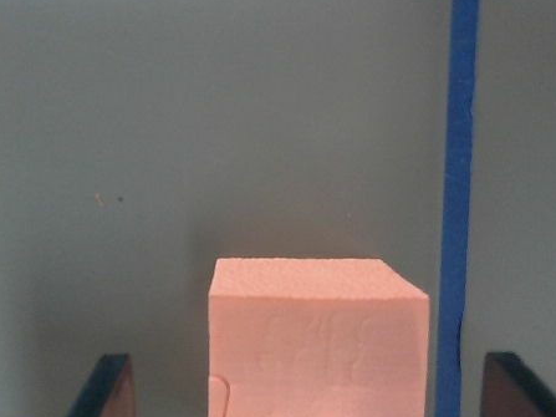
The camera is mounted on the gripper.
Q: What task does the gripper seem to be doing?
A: Reaching to pick up a block
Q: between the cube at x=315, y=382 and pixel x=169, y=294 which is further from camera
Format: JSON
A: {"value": "pixel x=169, y=294"}
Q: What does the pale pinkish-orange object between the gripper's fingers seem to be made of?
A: Foam
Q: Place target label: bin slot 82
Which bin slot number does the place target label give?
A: 82
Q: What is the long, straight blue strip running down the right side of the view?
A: A strip of blue tape
